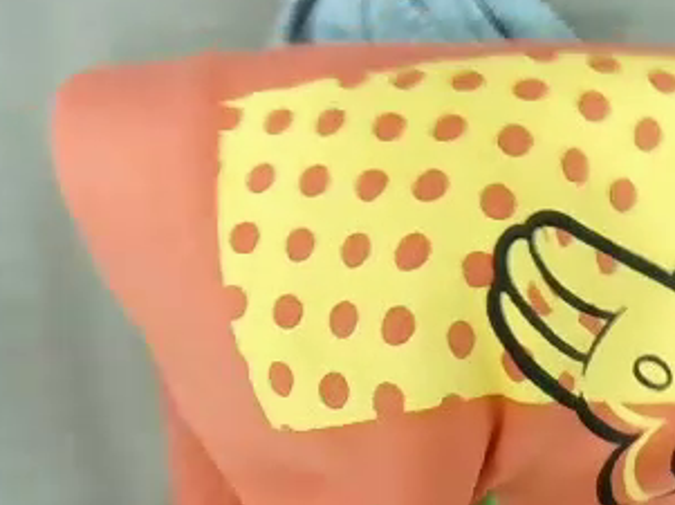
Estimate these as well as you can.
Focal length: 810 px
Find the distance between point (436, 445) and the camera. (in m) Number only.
0.128
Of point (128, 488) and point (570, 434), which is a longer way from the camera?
point (128, 488)
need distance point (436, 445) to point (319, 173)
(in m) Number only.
0.050
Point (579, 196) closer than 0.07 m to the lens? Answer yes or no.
no
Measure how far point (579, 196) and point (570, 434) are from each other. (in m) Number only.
0.039
